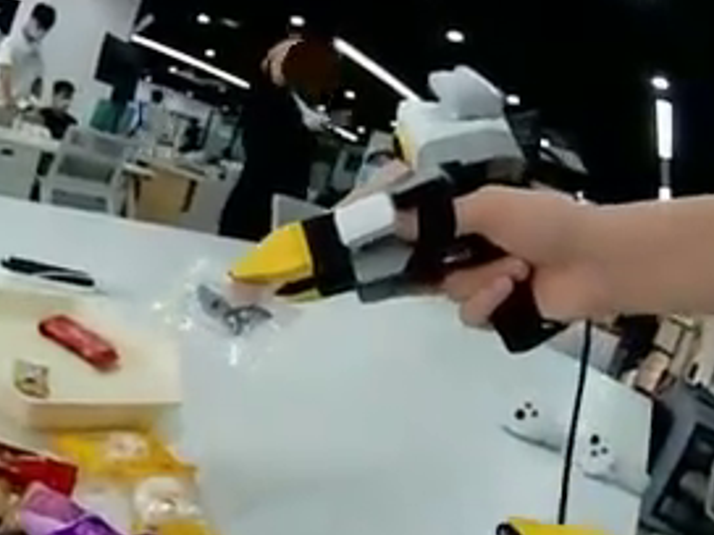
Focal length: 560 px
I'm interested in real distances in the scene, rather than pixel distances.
Point (253,410) lies at a distance from point (187,436) of about 101 mm.
In this image, the depth of point (72,184) is roughly 2853 mm.
Point (158,82) and point (72,184) are 2538 mm apart.
A straight line from point (468,376) to point (24,45) would be 3995 mm long.
Relative to the camera, point (24,45) sits at a depth of 3362 mm.
The camera is separated from point (542,218) by 289 mm.
The camera sees point (187,436) at a depth of 385 mm.
